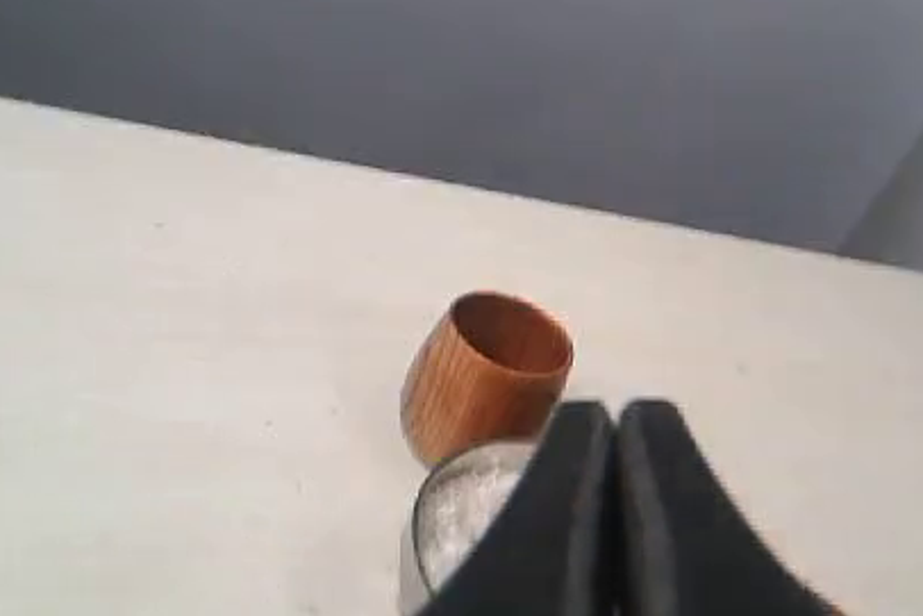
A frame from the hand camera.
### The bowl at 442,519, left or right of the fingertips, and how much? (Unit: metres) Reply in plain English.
Relative to the jaws, the side-to-side position of the bowl at 442,519 is 0.067 metres left.

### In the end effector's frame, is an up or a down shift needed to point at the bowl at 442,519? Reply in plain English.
To aim directly at the bowl at 442,519, the end effector must shift, in its own frame, down.

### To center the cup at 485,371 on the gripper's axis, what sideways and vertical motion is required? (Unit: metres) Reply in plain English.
To line the gripper up with the cup at 485,371 in its own frame, it should move 0.056 metres left and 0.193 metres down.

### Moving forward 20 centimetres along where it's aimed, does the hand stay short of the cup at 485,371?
yes

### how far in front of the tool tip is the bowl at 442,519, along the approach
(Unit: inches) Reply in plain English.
The forward offset of the bowl at 442,519 from the gripper's fingertips along the approach axis is 11.1 inches.

